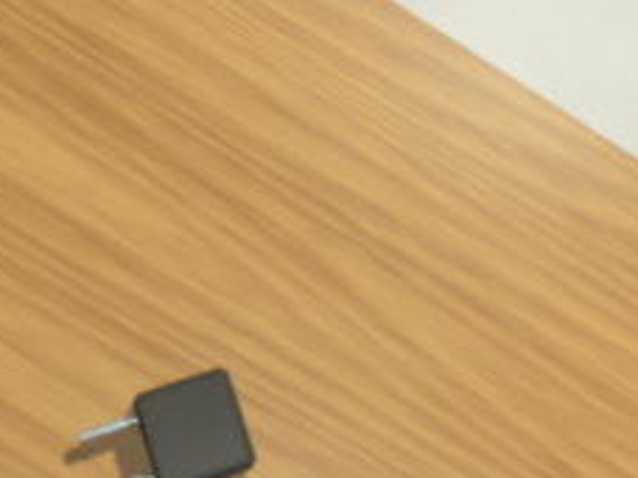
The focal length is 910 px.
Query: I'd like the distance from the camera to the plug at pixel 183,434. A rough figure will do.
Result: around 274 mm
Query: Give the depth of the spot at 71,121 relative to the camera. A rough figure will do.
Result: around 307 mm
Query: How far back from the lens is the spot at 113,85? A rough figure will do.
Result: around 311 mm
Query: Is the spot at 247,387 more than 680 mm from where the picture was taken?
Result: no
